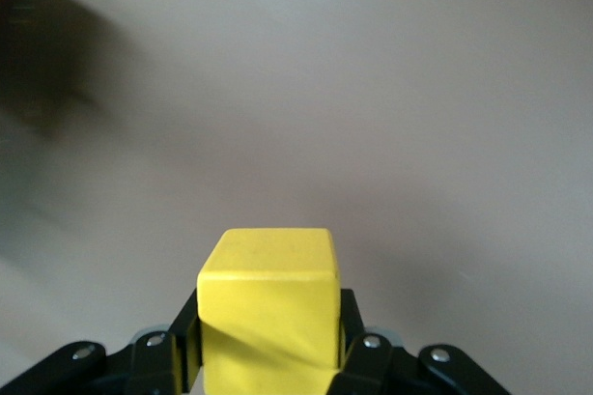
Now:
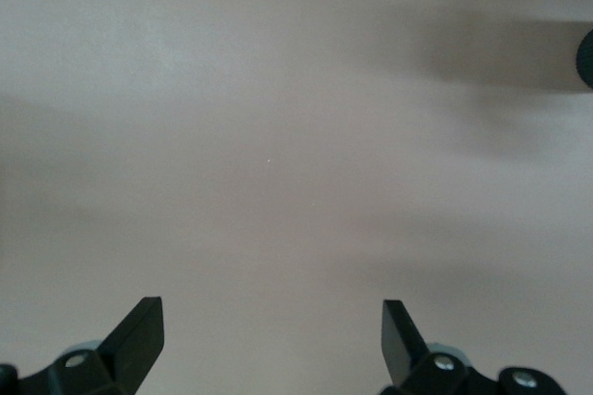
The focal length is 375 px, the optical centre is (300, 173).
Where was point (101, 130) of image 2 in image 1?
[275, 144]
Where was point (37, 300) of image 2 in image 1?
[115, 294]
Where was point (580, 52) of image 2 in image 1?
out of view
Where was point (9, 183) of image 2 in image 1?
[137, 157]
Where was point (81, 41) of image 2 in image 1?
[301, 23]
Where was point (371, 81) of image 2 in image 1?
out of view
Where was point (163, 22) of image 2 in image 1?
[420, 43]
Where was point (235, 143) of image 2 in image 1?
[435, 231]
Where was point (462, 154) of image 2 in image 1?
out of view
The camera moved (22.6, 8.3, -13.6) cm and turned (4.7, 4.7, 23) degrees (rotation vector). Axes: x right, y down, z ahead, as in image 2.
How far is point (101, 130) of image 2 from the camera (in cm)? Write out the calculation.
In image 1: (275, 144)
Lens distortion: small
Corrected for the turn = (275, 144) rotated by (-4.7, -4.7, -23) degrees = (241, 192)
Shift in x = 241 - 101 = 140 px
Pixels from centre = 241 - 300 = -59 px
Depth = (focal length × move right - pixels from centre × move ahead) / shift = (375 × 22.6 - (-59) × (-13.6)) / 140 = (8475 - 802.4) / 140 = 7672.6 / 140 = 54.8 cm
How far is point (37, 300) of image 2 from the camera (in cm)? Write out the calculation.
In image 1: (115, 294)
Lens distortion: small
Corrected for the turn = (115, 294) rotated by (-4.7, -4.7, -23) degrees = (142, 409)
Shift in y = 409 - 300 = 109 px
Pixels from centre = 409 - 173 = 236 px
Depth = (focal length × move down - pixels from centre × move ahead) / shift = (375 × 8.3 - 236 × (-13.6)) / 109 = (3112.5 - (-3209.6)) / 109 = 6322.1 / 109 = 58.0 cm
